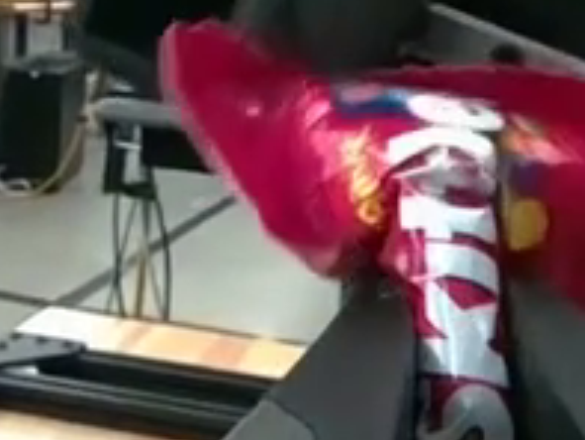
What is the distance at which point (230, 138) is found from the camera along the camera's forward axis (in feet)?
0.379

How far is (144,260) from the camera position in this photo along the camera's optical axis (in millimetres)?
1201

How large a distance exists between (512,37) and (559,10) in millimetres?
12

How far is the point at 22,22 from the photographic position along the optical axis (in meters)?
4.983

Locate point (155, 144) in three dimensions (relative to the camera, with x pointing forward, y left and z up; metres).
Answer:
(1.035, 0.143, 0.082)

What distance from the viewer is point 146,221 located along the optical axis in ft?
3.861

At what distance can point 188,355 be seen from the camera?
73.9 cm

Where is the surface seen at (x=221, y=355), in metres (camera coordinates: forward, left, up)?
(0.744, 0.052, -0.101)

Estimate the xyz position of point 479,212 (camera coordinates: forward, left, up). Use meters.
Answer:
(0.096, -0.019, 0.001)

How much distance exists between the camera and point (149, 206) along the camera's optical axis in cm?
114.5

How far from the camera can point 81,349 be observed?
0.714 meters

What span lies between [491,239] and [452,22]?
77mm

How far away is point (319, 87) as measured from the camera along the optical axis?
0.370 ft

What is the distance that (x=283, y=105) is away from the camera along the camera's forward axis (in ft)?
0.383
